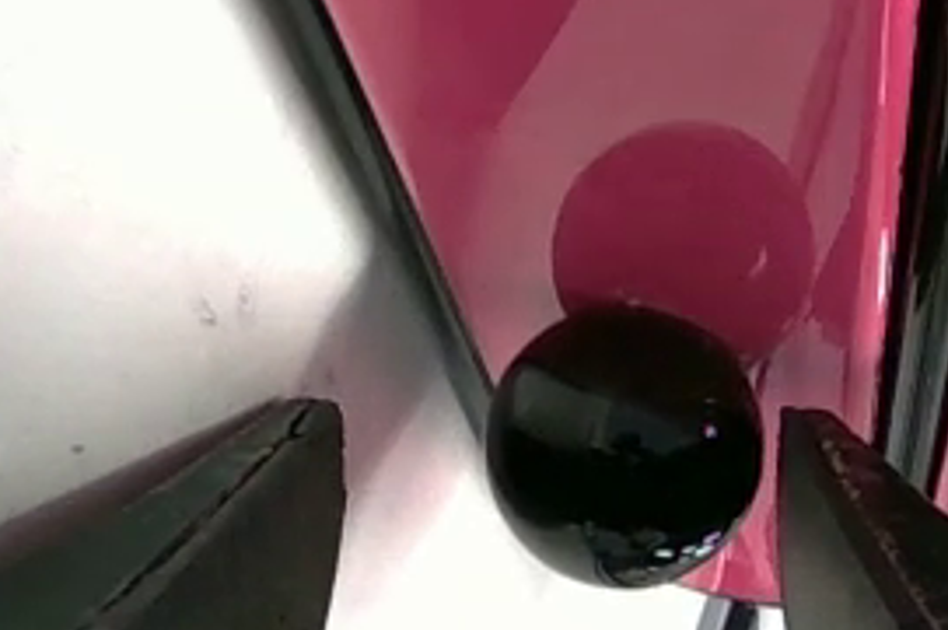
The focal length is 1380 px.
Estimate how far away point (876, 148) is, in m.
0.11
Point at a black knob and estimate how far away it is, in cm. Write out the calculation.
Location: (620, 421)
Edge pixels: (487, 448), (760, 448)
Size in the image = 760 - 487 = 273 px
Actual size ≈ 2.8 cm
Distance from the camera = focal length * actual size / size in the image = 1380 * 2.8 / 273 = 14.2 cm
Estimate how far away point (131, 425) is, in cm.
11.3
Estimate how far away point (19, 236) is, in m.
0.10
